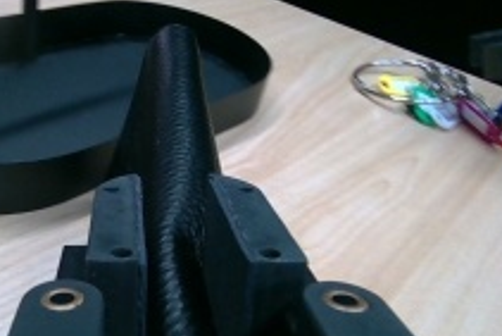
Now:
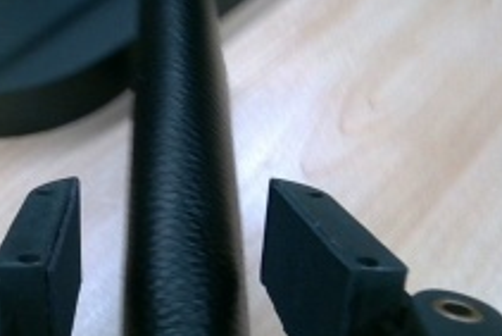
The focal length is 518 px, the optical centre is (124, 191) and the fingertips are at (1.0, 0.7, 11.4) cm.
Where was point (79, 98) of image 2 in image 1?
[38, 191]
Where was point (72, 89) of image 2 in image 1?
[37, 179]
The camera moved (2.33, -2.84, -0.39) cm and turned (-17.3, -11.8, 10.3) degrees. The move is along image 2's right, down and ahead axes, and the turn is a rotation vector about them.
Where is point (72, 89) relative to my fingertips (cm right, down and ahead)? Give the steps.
Match in image 1: (37, 179)
Lens distortion: small
With the camera's turn undone = (37, 179) rotated by (17.3, 11.8, -10.3) degrees = (128, 25)
Parallax in y = 25 − 89 = -64 px
Pixels from centre = 25 − 191 = -166 px
Depth = (focal length × move down − pixels from centre × move ahead) ÷ parallax = (518 × (-2.84) − (-166) × (-0.39)) ÷ (-64) = (-1471.12 − 64.74) ÷ (-64) = -1535.86 ÷ (-64) = 24.0 cm
Right of the camera = (x − centre x) × depth ÷ focal length = (72 − 124) × 24.0 ÷ 518 = -2.4 cm
Down from the camera = (y − centre y) × depth ÷ focal length = (89 − 191) × 24.0 ÷ 518 = -4.7 cm
Offset = (right, down, depth) − fingertips = (-2.4, -4.7, 24.0) − (1.0, 0.7, 11.4) = (-3.4, -5.4, 12.6) cm
Between the fingers? no
